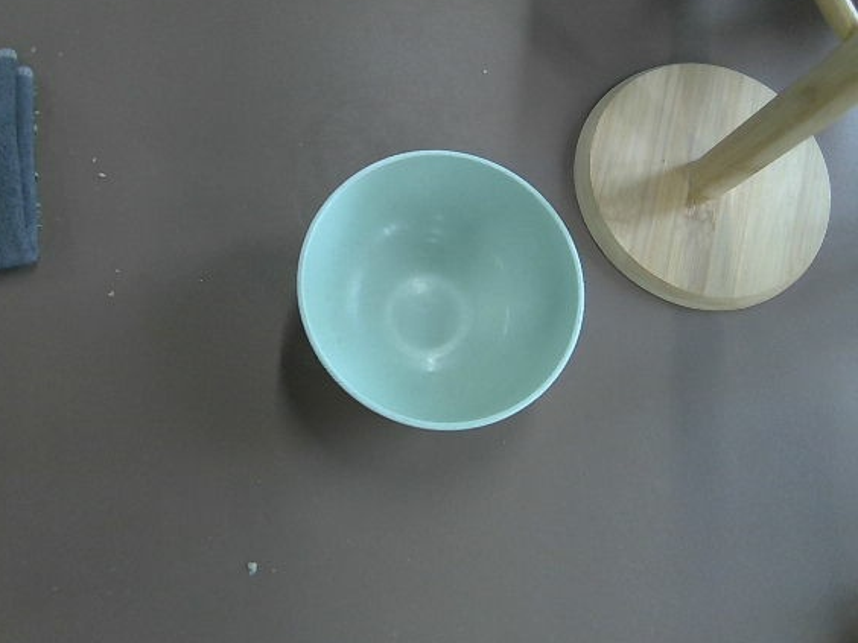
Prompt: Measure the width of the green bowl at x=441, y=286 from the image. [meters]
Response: 0.133 meters.

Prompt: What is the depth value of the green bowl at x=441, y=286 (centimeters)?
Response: 37.1 centimeters.

